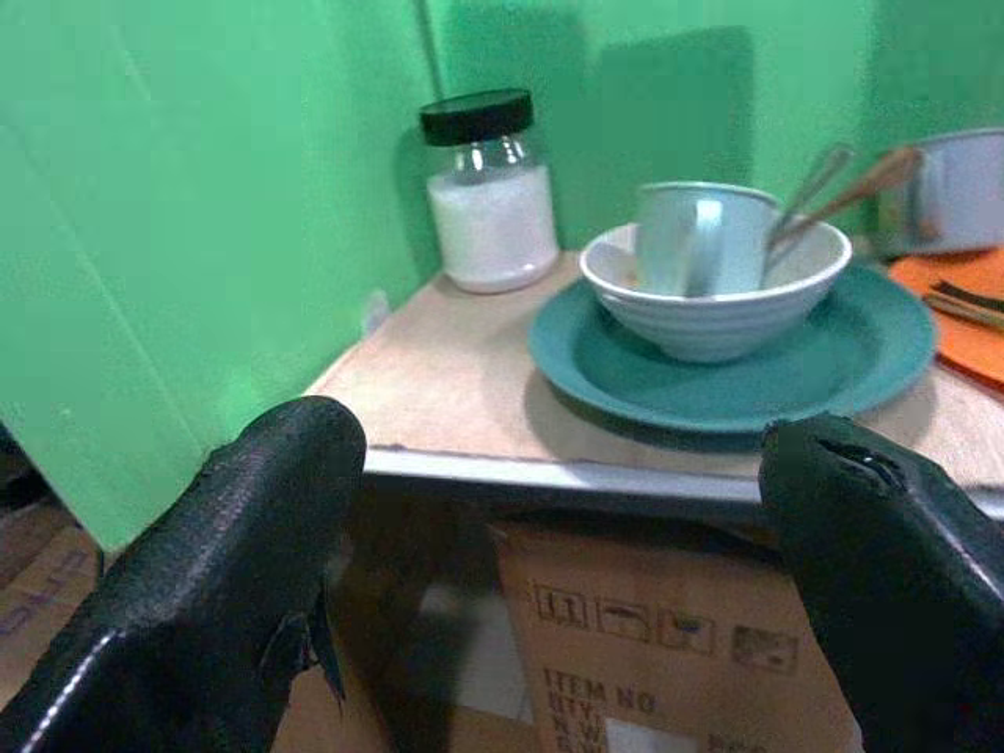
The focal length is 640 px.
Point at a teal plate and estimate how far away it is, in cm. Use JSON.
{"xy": [728, 374], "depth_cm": 37.4}
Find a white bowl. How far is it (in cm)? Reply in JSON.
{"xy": [716, 305], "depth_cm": 32.2}
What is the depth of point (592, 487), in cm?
31.9
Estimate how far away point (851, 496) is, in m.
0.08
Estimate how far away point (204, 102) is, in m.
0.36
